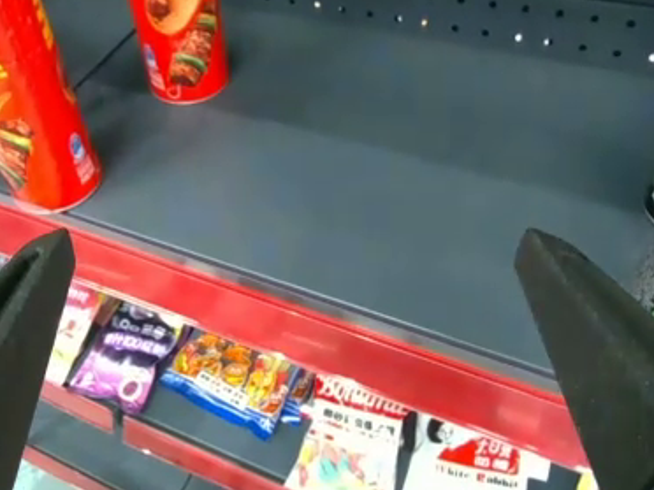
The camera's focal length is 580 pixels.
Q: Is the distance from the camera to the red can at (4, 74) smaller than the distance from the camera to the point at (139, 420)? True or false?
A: True.
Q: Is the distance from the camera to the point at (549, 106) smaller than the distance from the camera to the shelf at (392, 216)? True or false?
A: False.
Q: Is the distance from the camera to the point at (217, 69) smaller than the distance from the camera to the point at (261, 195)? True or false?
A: False.
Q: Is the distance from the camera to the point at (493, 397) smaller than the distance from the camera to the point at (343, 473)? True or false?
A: True.
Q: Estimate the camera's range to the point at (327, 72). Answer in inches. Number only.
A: 19.0
